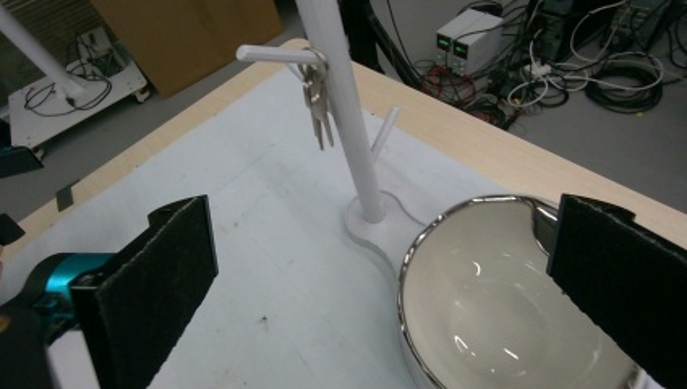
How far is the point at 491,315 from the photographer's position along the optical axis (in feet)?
0.862

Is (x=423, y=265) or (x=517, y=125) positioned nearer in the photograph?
(x=423, y=265)

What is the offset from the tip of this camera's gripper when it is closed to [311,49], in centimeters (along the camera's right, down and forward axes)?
(-2.6, -8.6, 8.0)

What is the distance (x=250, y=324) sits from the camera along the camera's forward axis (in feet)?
1.027

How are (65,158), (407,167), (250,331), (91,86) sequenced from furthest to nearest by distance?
(91,86) → (65,158) → (407,167) → (250,331)

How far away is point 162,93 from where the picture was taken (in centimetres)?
180.0

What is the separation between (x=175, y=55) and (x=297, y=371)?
6.066ft

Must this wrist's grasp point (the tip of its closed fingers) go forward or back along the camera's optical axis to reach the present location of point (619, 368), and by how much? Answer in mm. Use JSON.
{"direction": "forward", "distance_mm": 53}

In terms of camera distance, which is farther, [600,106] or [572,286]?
[600,106]

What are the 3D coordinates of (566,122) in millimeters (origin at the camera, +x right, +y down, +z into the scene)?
(766, -246, 1202)

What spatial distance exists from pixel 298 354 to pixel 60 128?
1976 millimetres

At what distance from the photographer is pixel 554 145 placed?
1.157 m

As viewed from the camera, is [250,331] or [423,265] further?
[250,331]

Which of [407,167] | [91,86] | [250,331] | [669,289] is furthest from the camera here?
[91,86]

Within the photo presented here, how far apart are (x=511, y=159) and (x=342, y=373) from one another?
0.886ft

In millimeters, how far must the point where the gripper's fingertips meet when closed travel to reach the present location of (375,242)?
212

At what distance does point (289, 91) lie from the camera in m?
0.509

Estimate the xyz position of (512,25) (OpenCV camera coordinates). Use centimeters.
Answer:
(76.5, -76.2, 157.8)

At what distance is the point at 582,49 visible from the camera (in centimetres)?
137.6

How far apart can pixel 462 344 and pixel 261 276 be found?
0.617ft

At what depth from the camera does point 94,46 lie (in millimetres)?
1894

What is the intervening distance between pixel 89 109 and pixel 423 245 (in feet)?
6.736

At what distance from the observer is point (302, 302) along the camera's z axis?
316 mm

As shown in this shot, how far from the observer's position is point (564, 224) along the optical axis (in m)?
0.088

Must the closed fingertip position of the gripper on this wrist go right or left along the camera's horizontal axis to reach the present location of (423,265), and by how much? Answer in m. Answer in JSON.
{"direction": "right", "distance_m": 0.046}

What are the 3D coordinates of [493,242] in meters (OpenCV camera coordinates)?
(0.104, 0.033, 0.243)

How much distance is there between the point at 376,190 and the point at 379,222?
0.043 metres
